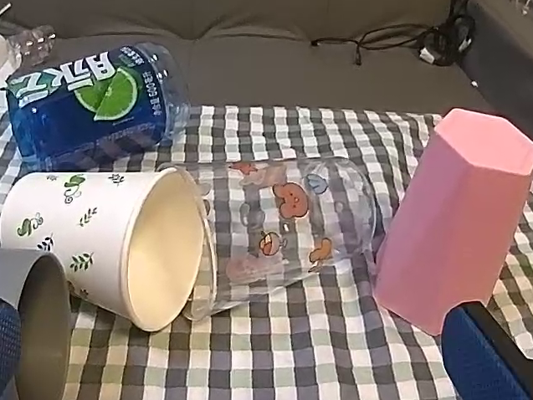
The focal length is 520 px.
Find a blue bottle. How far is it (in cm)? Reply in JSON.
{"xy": [74, 115], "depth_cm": 30.0}
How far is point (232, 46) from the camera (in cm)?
104.1
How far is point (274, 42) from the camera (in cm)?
106.0
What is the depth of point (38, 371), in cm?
19.7
